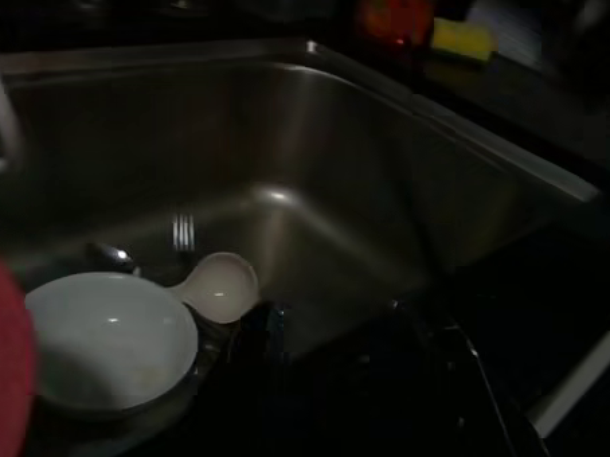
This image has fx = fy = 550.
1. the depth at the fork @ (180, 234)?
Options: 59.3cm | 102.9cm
59.3cm
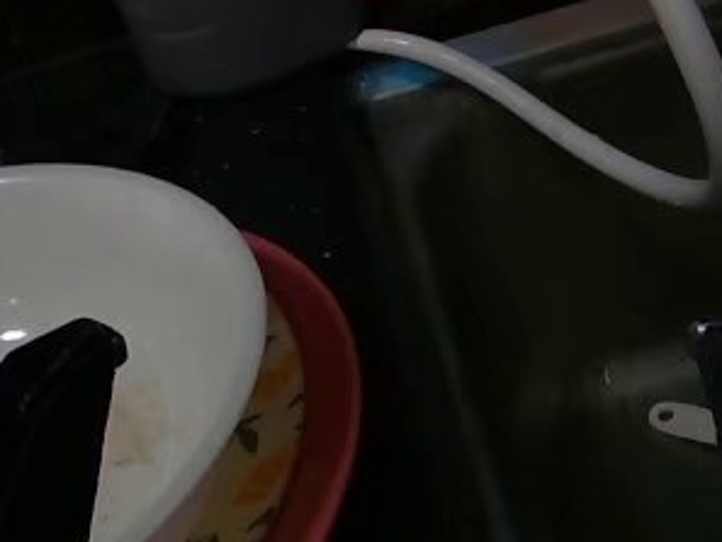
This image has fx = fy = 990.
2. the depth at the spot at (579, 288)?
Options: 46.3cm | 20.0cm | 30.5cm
46.3cm
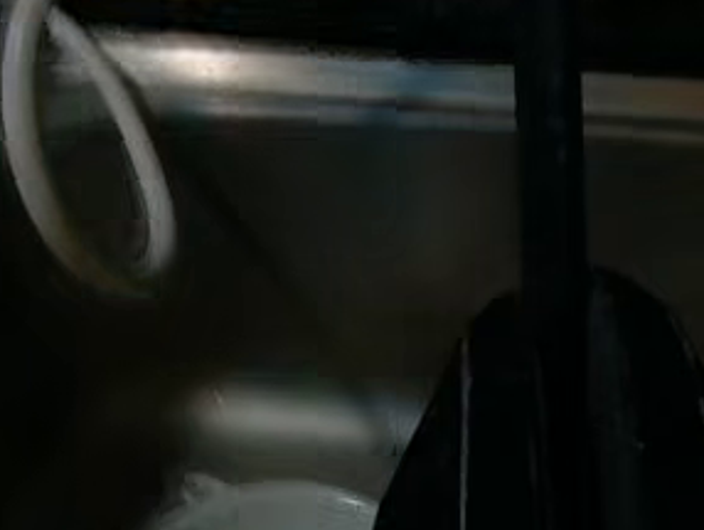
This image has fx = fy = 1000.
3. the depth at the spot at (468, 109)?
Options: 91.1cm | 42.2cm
42.2cm
